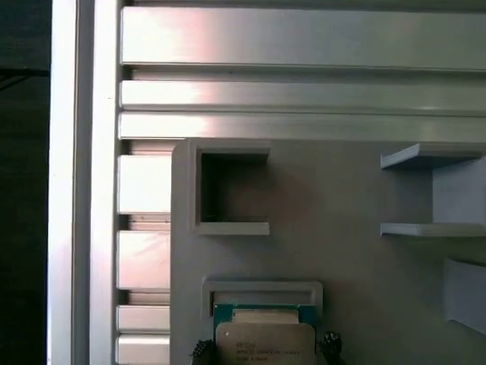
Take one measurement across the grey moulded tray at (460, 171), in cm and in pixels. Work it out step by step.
Real span ≈ 3.8 cm
Edges: (438, 143), (438, 236)
Apparent span = 236 − 143 = 93 px
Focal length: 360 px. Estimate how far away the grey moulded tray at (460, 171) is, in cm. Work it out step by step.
Depth = focal length × real span ÷ apparent span = 360 × 3.8 ÷ 93 = 14.7 cm
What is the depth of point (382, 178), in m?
0.18
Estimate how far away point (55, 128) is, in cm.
18.9
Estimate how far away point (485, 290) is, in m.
0.16
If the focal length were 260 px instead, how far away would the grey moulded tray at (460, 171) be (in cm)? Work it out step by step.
Depth = focal length × real span ÷ apparent span = 260 × 3.8 ÷ 93 = 10.6 cm
